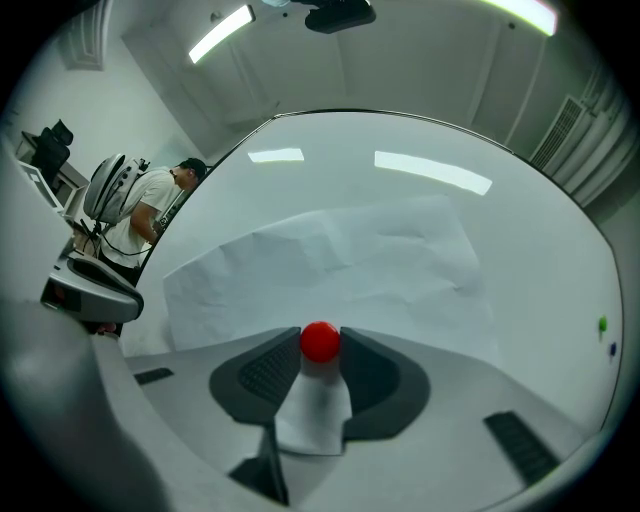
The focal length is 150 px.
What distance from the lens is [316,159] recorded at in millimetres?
206

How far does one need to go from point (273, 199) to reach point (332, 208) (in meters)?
0.082

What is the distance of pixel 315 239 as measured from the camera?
0.139m

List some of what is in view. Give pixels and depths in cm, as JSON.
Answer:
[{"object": "round red magnet", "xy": [320, 342], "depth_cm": 10.3}]

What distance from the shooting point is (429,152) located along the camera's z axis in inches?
6.70

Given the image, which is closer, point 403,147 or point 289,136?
point 403,147

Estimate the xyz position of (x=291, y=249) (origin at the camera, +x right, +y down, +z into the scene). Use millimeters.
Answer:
(-26, -4, 137)

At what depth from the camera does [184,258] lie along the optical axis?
0.595 ft

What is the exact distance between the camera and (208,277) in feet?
0.418

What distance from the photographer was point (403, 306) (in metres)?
0.104

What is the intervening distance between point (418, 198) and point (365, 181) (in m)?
0.063

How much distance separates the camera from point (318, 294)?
0.399ft

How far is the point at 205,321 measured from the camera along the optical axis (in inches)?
4.84

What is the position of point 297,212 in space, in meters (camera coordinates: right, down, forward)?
(-0.025, -0.046, 0.165)

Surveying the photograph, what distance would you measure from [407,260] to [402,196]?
7.5 centimetres

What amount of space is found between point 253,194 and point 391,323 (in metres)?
0.227

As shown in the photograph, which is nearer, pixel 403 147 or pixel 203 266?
pixel 203 266

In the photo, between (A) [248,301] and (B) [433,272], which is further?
(A) [248,301]
